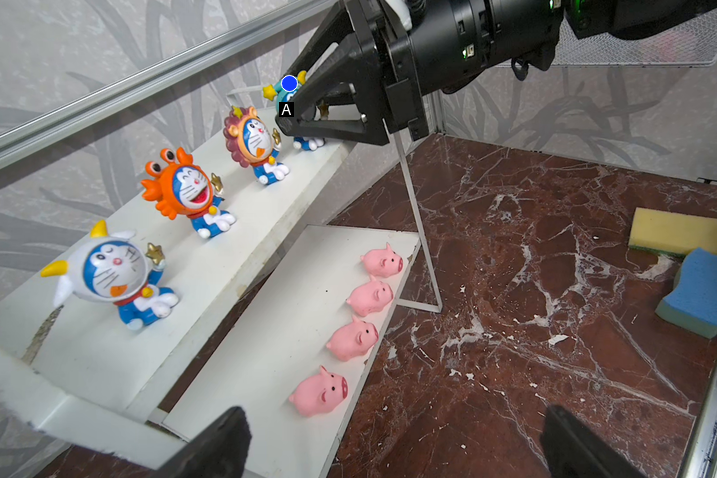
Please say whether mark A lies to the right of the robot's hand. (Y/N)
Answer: N.
